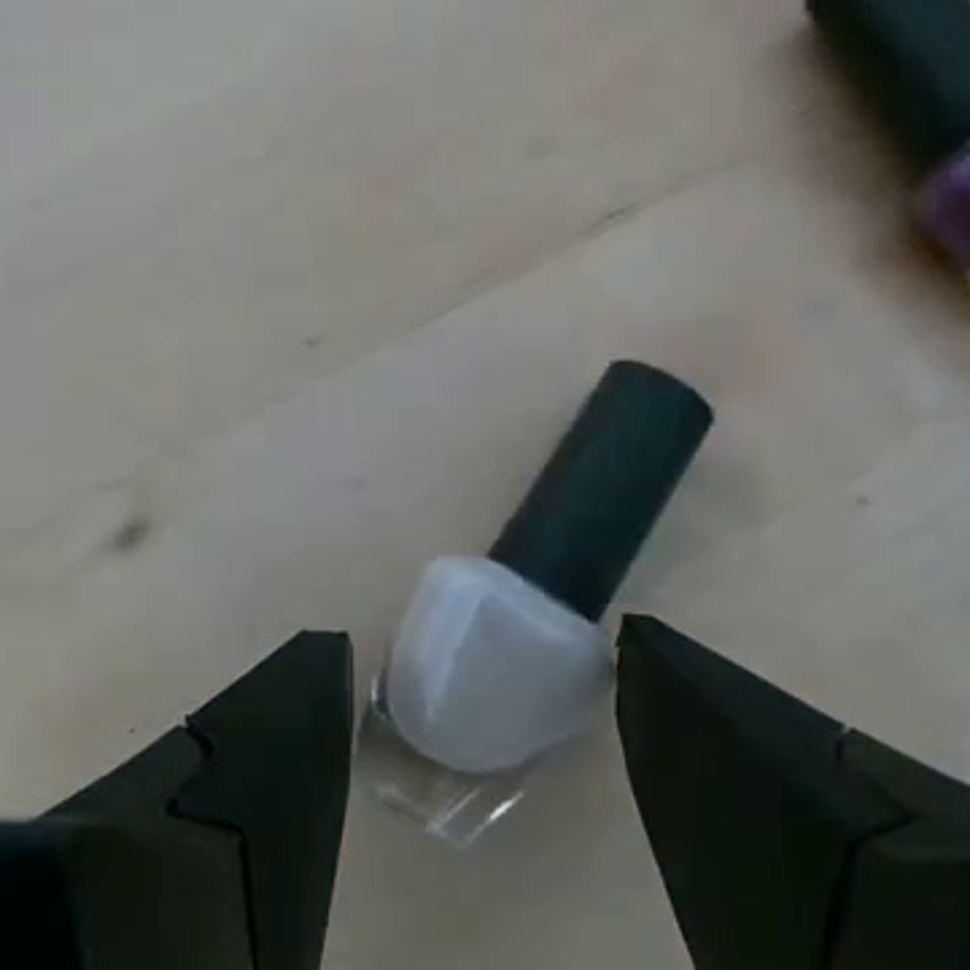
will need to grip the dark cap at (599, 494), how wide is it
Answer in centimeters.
1.5 cm.
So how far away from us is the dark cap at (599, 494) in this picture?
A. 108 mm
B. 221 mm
A
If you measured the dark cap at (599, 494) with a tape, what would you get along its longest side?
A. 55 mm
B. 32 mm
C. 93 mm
B
